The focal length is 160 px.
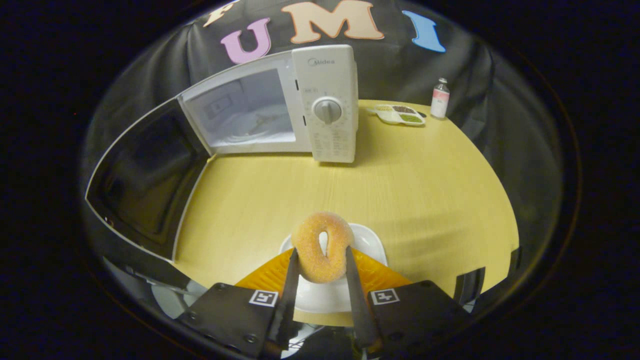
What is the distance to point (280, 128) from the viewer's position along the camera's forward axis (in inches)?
13.70

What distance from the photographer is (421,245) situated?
190 mm

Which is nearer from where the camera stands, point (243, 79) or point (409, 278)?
point (409, 278)

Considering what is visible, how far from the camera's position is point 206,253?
0.696 feet

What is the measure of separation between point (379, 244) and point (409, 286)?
5.69 inches

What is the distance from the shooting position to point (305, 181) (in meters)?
0.303

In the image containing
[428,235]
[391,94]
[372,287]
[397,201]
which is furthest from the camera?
[391,94]

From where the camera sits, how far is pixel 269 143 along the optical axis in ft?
1.083

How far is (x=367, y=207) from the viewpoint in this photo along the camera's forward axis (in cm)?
25.0

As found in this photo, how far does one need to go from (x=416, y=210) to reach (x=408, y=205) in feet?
0.057

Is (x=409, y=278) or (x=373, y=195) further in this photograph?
(x=373, y=195)

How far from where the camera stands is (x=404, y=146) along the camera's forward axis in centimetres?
34.7

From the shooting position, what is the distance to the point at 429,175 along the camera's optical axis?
27.7cm

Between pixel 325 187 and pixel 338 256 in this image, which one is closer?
pixel 338 256

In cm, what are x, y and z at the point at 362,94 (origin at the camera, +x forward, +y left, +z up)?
(57.1, -17.9, 42.3)

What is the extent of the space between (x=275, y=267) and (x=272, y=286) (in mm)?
25

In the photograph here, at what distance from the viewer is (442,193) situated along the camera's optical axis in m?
0.244

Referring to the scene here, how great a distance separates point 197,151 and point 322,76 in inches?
15.12

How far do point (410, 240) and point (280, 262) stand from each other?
19.0 cm

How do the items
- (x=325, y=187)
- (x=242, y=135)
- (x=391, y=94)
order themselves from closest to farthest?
(x=325, y=187)
(x=242, y=135)
(x=391, y=94)

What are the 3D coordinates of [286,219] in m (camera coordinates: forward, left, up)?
(0.251, 0.055, -0.067)

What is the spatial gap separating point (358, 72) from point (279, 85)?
1.464 feet

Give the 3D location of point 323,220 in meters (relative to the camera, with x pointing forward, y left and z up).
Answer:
(0.144, -0.003, -0.039)
